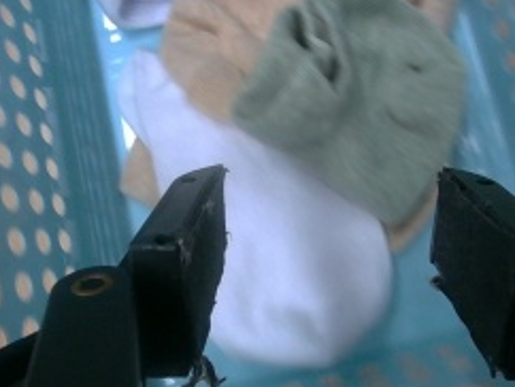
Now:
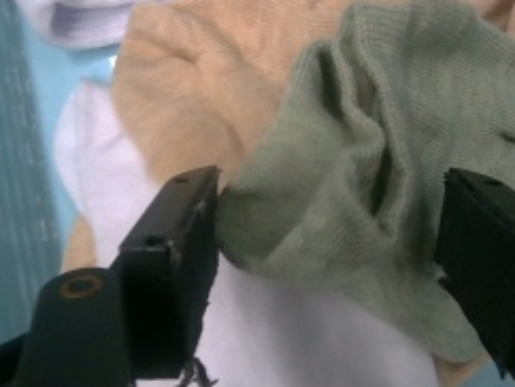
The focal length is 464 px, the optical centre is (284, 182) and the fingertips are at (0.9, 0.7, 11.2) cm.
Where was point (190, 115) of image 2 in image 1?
[214, 64]
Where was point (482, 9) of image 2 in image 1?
out of view
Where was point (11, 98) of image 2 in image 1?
[85, 66]
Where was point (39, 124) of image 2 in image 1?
[105, 81]
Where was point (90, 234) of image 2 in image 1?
[145, 150]
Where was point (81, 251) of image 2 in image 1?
[138, 164]
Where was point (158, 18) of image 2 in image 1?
[192, 3]
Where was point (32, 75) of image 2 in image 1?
[100, 49]
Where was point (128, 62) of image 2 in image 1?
[171, 34]
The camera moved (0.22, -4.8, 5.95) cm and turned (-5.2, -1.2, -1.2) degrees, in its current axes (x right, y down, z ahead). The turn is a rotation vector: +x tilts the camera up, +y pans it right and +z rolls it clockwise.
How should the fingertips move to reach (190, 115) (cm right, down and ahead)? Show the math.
Match in image 1: (214, 64)
Lens distortion: small
Without the rotation = (214, 64) rotated by (5.2, 1.2, 1.2) degrees = (225, 17)
Disparity in y = 17 - 115 = -98 px
Pixels from centre = 17 - 182 = -165 px
Depth = (focal length * move down - pixels from centre * move ahead) / disparity = (464 * (-4.8) - (-165) * 5.95) / (-98) = (-2227.2 - (-981.75)) / (-98) = -1245.45 / (-98) = 12.7 cm
Right of the camera = (x - centre x) * depth / focal length = (190 - 284) * 12.7 / 464 = -2.6 cm
Down from the camera = (y - centre y) * depth / focal length = (115 - 182) * 12.7 / 464 = -1.8 cm
Offset = (right, down, depth) - fingertips = (-2.6, -1.8, 12.7) - (0.9, 0.7, 11.2) = (-3.5, -2.5, 1.5) cm
Between the fingers? no
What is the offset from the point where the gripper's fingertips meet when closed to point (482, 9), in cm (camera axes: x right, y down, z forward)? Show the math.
Match in image 1: out of view, so can't triangulate
Estimated depth: about 12.9 cm
Right of the camera = (x - centre x) * depth / focal length = (482 - 284) * 12.9 / 464 = 5.5 cm
Down from the camera = (y - centre y) * depth / focal length = (9 - 182) * 12.9 / 464 = -4.8 cm
Offset = (right, down, depth) - fingertips = (5.5, -4.8, 12.9) - (0.9, 0.7, 11.2) = (4.6, -5.5, 1.7) cm
Between the fingers? no
